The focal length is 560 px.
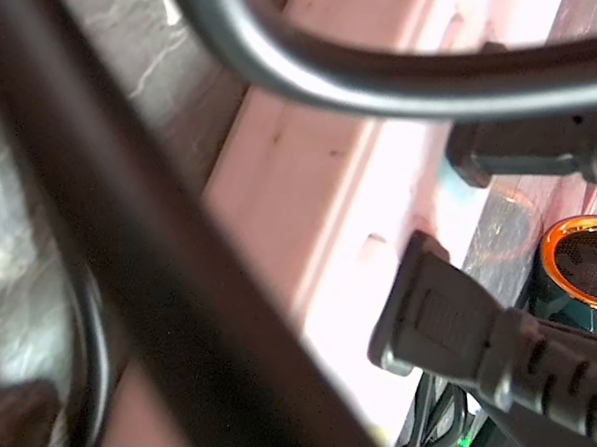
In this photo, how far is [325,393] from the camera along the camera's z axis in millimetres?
35

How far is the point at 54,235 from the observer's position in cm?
8.4

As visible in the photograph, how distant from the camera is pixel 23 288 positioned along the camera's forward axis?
8.1 centimetres

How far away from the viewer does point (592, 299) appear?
1.474 feet

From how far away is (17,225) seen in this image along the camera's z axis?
0.250 feet

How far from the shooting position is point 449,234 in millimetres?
161

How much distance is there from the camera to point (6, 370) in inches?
3.29
